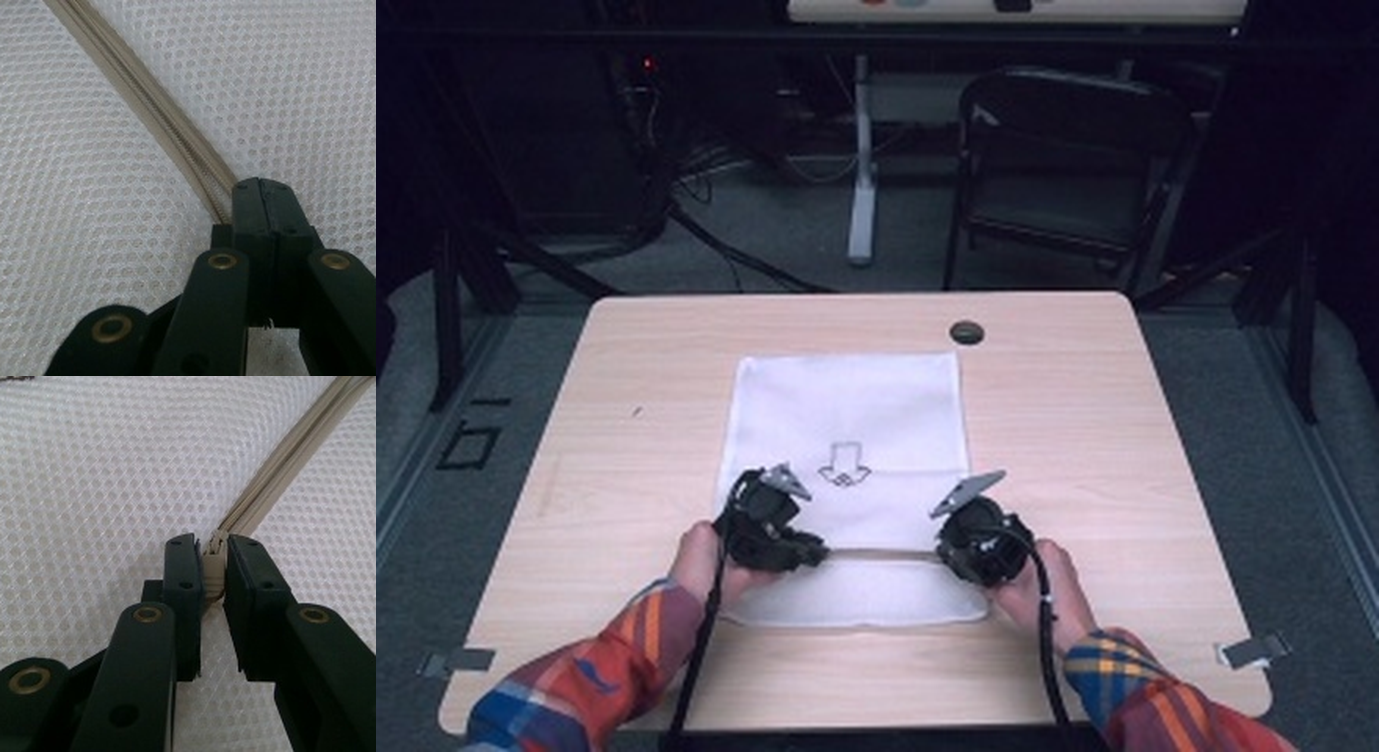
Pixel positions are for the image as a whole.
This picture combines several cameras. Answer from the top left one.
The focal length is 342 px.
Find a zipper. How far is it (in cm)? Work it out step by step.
Position in the image: (134, 82)
Opposite edges: (135, 112), (163, 90)
Size in pixels = √((163 - 135)² + (112 - 90)²) = 36 px
Physical size ≈ 1.3 cm
Depth = focal length · physical size / size in pixels = 342 · 1.3 / 36 = 12.4 cm
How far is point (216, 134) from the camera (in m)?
0.119
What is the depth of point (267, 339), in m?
0.085
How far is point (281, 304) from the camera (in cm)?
7.5
